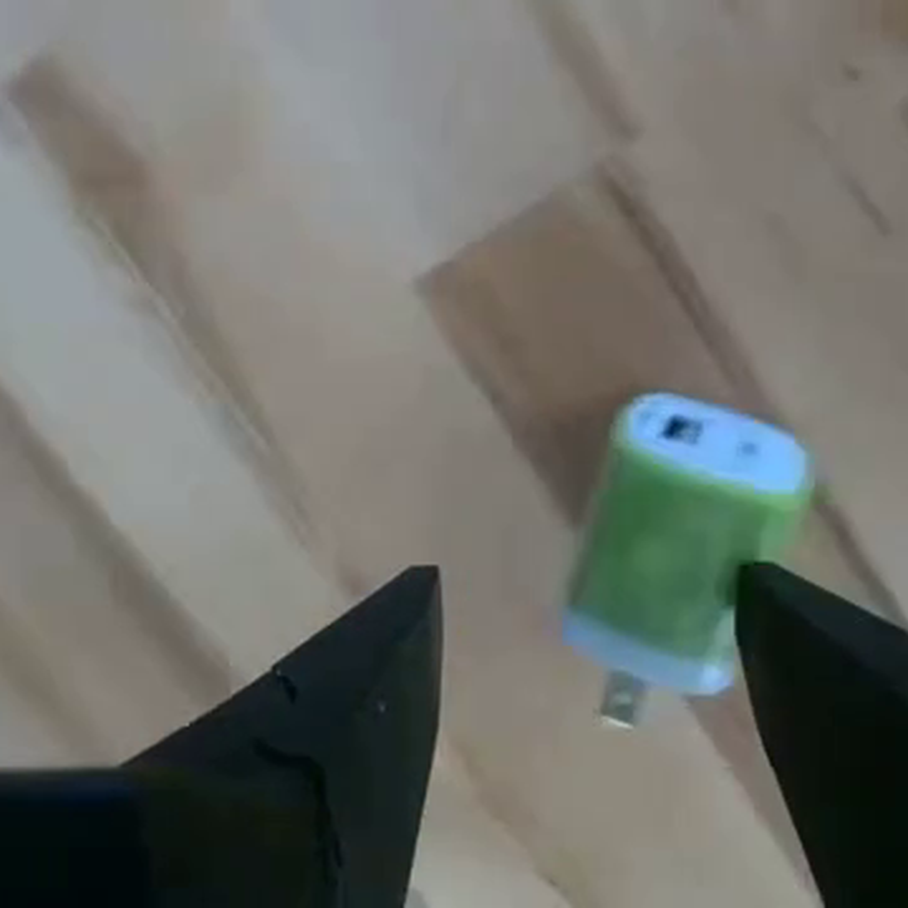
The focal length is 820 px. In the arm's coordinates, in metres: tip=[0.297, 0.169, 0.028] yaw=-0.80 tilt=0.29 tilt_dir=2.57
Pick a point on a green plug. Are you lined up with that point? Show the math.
Green plug: pixel (684, 546)
Going straight down, the gripper lands at: (615, 564)
Offset right in the picture ~ 0.010 m
Offset up in the picture ~ 0.004 m
Picture right, in the arm's axes = (cos(yaw), sin(yaw)) = (cos(-0.80), sin(-0.80)) = (0.697, -0.717)
Picture up, in the arm's axes = (-sin(yaw), cos(yaw)) = (0.717, 0.697)
Move = offset right * picture right + offset up * picture up = 0.010 * (0.697, -0.717) + 0.004 * (0.717, 0.697) = (0.010, -0.004) m
Target = tip + move = (0.297, 0.169) + (0.010, -0.004) = (0.307, 0.165) m
Distance to move = sqrt(0.010**2 + (-0.004)**2) = 0.011 m
Lined up (within 0.02 m)? 0.011 < 0.02, so yes
